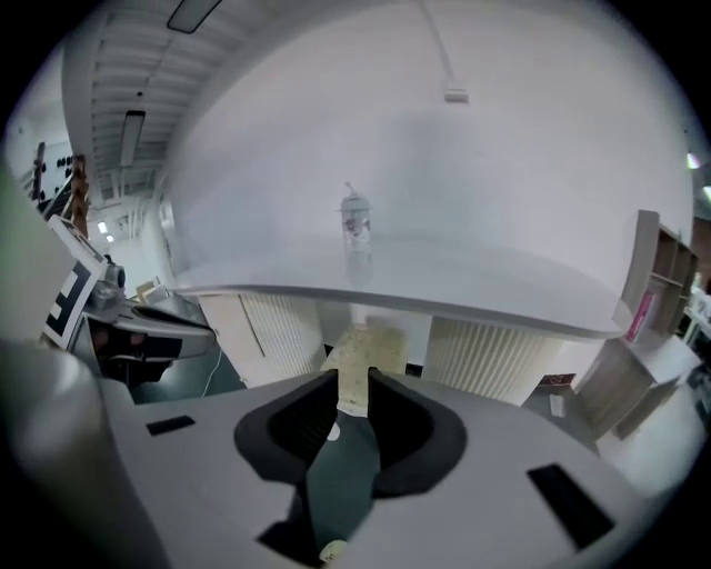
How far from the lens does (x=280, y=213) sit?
33.08 inches

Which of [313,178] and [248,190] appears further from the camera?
[248,190]

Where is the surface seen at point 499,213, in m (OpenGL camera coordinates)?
(0.534, 0.261, -0.467)

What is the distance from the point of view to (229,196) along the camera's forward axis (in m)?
0.966

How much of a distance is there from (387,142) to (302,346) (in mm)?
821

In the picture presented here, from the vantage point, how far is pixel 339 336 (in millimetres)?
962

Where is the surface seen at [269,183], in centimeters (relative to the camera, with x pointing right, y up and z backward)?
(-45.7, 57.0, -80.4)

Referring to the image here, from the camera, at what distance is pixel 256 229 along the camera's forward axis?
95.5cm

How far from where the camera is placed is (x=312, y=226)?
31.03 inches

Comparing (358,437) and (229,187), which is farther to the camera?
(229,187)

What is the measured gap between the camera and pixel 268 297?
418mm

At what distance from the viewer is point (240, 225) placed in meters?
1.004

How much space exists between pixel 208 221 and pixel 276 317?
57.06 inches

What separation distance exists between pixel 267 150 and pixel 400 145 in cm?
72.8

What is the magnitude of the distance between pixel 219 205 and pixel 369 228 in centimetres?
128.6

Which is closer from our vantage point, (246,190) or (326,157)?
(326,157)

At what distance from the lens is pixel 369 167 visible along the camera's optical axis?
1.956ft
